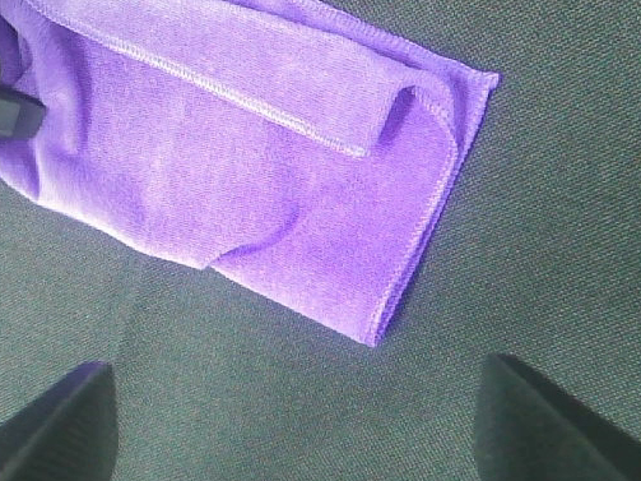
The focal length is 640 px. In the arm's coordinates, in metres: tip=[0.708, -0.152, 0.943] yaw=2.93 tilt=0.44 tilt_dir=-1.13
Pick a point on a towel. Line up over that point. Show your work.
Towel: at (236, 128)
Going straight down, the gripper lands at: (403, 319)
Gap right in the picture ≈ -0.081 m
Gap up in the picture ≈ 0.090 m
Picture right, in the arm's axes = (cos(yaw), sin(yaw)) = (cos(2.93), sin(2.93)) = (-0.978, 0.210)
Picture up, in the arm's axes = (-sin(yaw), cos(yaw)) = (-0.210, -0.978)
Move = gap right · picture right + gap up · picture up = -0.081 · (-0.978, 0.210) + 0.090 · (-0.210, -0.978) = (0.060, -0.105) m
Goal = tip + move = (0.708, -0.152) + (0.060, -0.105) = (0.768, -0.257) m
Distance to move = √(0.060² + (-0.105)²) = 0.121 m
Already lined up (within 0.02 m)? 0.121 ≥ 0.02, so no
